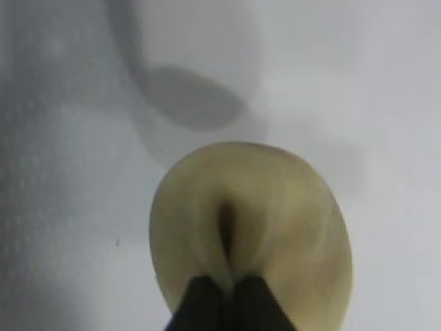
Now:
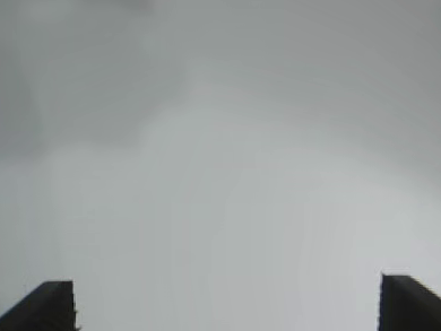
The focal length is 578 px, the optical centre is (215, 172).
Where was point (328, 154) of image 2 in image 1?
out of view
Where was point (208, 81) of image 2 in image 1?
out of view
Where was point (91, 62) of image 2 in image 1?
out of view
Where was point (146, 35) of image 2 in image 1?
out of view
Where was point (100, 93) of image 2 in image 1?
out of view
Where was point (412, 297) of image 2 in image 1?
on the gripper
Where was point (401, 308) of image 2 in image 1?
on the gripper
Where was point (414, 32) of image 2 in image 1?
out of view
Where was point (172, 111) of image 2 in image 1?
out of view
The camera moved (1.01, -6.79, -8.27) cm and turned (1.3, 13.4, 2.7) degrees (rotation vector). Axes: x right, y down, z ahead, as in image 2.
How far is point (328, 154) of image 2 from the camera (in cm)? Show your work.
In image 1: out of view, so can't triangulate
Depth ≈ 30.5 cm
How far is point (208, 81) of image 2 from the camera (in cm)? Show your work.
In image 1: out of view, so can't triangulate
Depth ≈ 29.7 cm
